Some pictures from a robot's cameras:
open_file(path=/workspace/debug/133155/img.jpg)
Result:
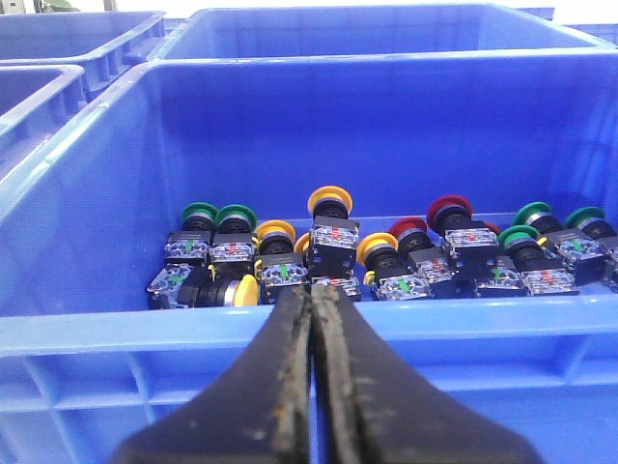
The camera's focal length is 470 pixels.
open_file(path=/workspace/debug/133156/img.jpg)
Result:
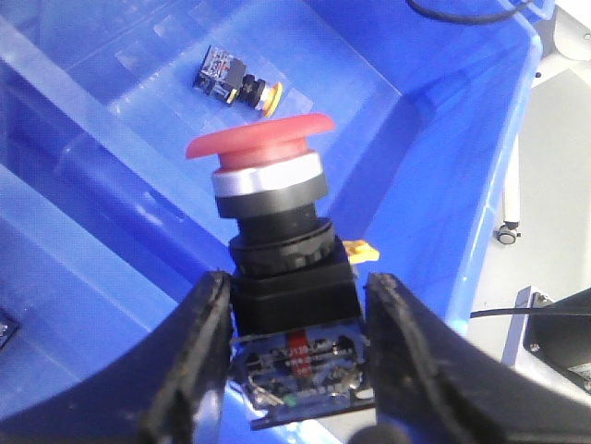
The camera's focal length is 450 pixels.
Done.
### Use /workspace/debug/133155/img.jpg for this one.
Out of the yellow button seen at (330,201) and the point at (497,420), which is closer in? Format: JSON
{"estimate": "point at (497,420)"}

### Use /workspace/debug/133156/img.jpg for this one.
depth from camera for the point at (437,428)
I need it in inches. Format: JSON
{"estimate_in": 2.8}

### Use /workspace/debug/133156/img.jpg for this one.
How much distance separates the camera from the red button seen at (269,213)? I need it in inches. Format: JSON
{"estimate_in": 4.2}

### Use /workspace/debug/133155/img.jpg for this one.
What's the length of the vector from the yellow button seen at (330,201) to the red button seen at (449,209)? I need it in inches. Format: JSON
{"estimate_in": 3.9}

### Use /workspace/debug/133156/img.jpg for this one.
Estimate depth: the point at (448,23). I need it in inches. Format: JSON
{"estimate_in": 20.4}

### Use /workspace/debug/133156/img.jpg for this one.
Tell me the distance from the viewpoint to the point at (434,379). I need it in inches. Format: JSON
{"estimate_in": 2.8}

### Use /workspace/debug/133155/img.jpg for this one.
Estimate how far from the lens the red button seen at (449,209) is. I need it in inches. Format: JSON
{"estimate_in": 15.5}

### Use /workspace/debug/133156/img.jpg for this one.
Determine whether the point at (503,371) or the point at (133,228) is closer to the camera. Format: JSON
{"estimate": "point at (503,371)"}

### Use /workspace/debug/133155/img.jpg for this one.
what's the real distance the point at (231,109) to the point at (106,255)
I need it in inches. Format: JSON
{"estimate_in": 7.1}

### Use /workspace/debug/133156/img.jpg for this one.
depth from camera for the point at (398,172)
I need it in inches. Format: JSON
{"estimate_in": 20.8}

